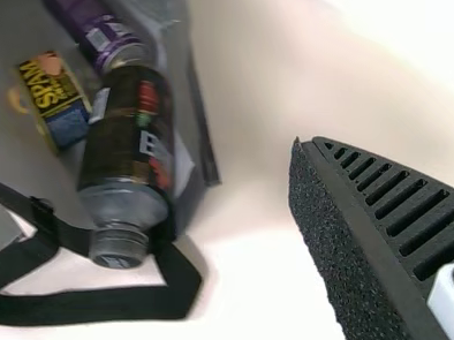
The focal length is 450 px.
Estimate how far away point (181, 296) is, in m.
0.341
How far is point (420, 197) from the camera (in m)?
0.084
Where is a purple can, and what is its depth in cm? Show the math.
Position in the image: (110, 44)
Opposite edges: (75, 41), (109, 9)
Size in the image = sqrt((109 - 75)^2 + (41 - 9)^2) = 47 px
Real size: about 4.7 cm
Depth = focal length * real size / size in the image = 450 * 4.7 / 47 = 45.0 cm
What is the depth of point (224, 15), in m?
0.492
